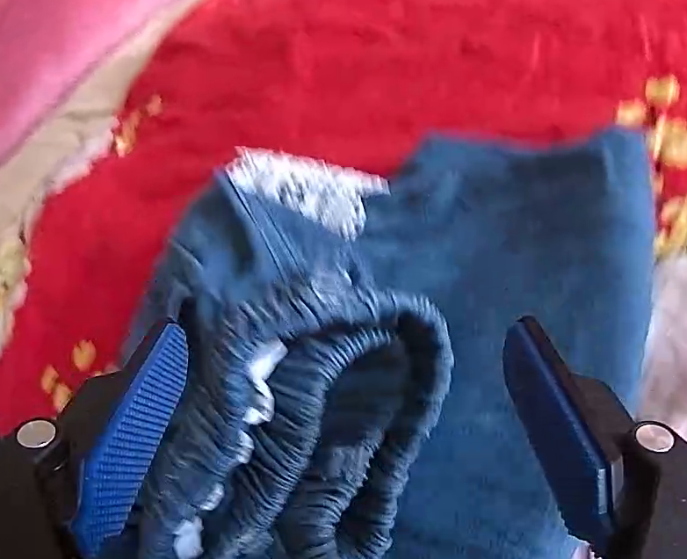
Query: What's the distance from my viewpoint to the point at 45,358?
Result: 32.3 cm
Query: What depth would a depth sensor at the camera report for the point at 588,27?
Result: 23.1 cm
Query: Is the point at 219,294 nearer to the camera than the point at 619,341, or the other way round?
Result: the point at 619,341
Query: Range to the point at 401,518?
Result: 15.5 cm
Query: Depth reading at the point at 32,192?
Result: 49.8 cm
Query: Tell me the distance between the camera and the point at 529,508.
Result: 13.9 cm
